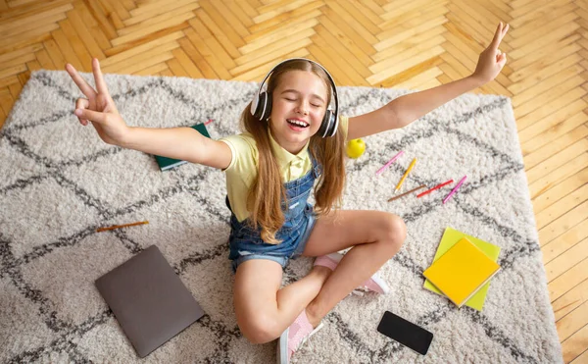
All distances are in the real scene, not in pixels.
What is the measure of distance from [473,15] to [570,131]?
66 centimetres

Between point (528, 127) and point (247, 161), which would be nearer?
point (247, 161)

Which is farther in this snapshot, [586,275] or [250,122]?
[586,275]

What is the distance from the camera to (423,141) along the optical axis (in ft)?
5.74

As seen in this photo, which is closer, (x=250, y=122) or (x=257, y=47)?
(x=250, y=122)

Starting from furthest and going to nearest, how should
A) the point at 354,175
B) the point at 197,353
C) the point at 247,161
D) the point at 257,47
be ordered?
the point at 257,47, the point at 354,175, the point at 197,353, the point at 247,161

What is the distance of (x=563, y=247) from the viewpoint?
61.6 inches

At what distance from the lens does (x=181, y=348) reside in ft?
4.42

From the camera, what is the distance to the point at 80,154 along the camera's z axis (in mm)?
1682

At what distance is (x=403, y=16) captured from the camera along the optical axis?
2.11 m

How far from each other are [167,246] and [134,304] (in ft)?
0.65

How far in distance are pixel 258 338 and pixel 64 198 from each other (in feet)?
2.64

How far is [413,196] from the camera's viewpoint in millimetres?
1633

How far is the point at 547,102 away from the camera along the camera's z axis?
1.88 meters

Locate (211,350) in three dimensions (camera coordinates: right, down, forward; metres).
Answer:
(-0.22, 0.46, 1.35)

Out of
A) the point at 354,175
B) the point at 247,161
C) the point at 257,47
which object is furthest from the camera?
the point at 257,47

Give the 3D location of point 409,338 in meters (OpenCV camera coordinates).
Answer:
(0.32, 0.43, 1.37)

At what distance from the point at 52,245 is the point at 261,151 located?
2.62ft

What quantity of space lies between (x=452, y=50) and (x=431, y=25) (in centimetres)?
16

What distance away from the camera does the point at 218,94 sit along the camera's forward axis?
1.84 meters

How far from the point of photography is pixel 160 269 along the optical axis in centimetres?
146

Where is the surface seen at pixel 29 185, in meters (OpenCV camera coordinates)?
(-0.86, 0.01, 1.61)

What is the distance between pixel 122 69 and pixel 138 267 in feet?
2.78
